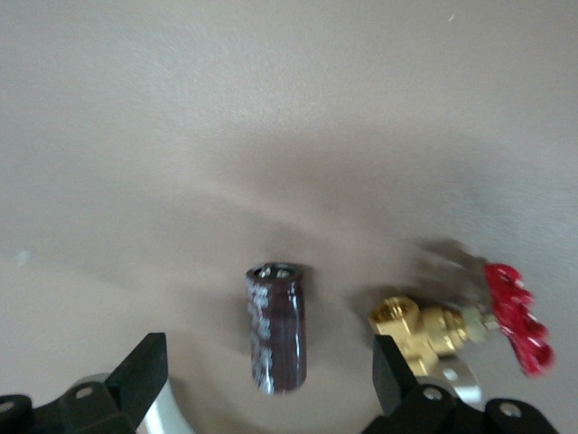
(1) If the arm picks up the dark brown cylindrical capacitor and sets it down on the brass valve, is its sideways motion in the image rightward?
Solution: yes
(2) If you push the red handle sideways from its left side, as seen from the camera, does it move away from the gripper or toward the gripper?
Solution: away from the gripper
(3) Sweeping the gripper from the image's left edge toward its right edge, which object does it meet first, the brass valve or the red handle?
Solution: the brass valve
